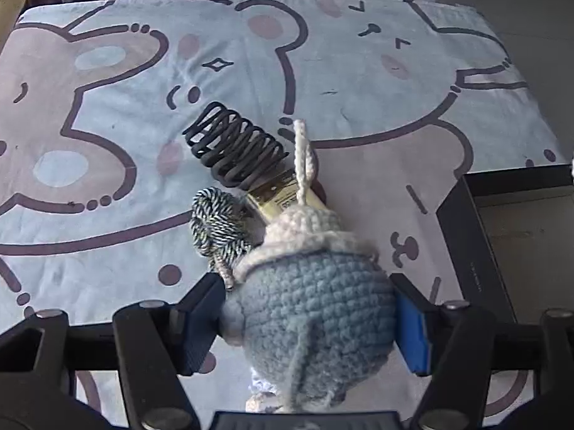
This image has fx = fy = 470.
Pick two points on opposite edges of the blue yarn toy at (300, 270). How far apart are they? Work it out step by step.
Real size ≈ 4.5 cm
Endpoints: (221, 316), (358, 238)
Size in the image = √((358 - 221)² + (316 - 238)²) = 158 px
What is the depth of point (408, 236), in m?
0.449
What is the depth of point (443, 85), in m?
0.583
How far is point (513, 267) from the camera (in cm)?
44.1
